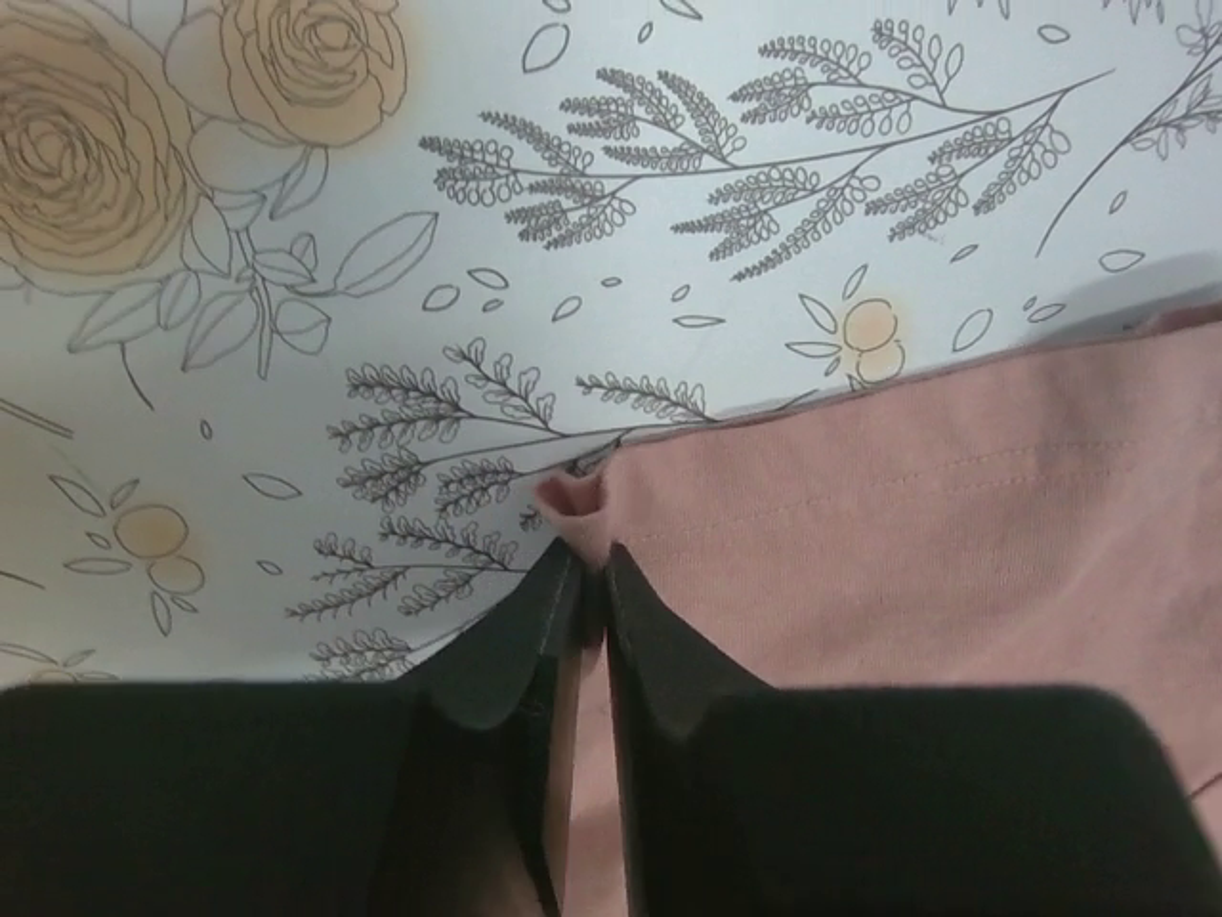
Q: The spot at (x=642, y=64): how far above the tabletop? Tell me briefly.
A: Its height is 0 millimetres.
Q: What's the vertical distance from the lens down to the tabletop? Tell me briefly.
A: It's 129 millimetres up.
